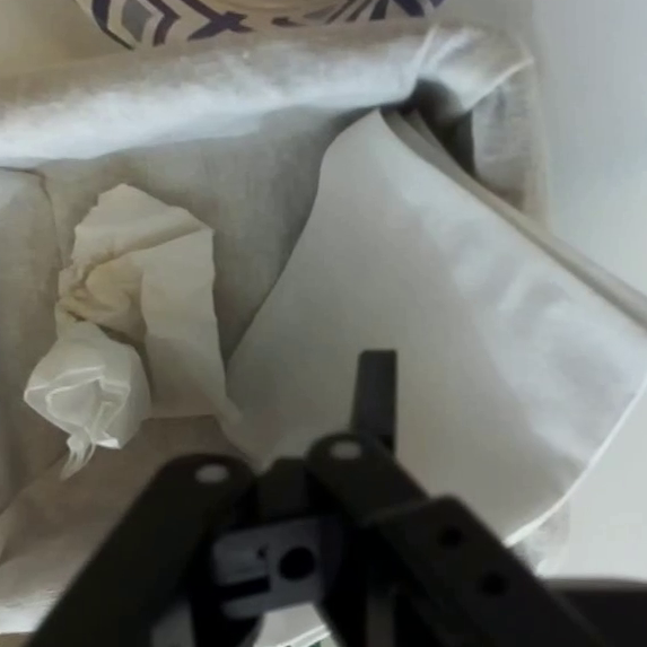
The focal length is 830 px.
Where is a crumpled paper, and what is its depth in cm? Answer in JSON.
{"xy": [97, 363], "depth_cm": 23.5}
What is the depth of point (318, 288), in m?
0.25
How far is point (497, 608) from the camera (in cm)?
8.4
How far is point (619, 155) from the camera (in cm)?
27.8
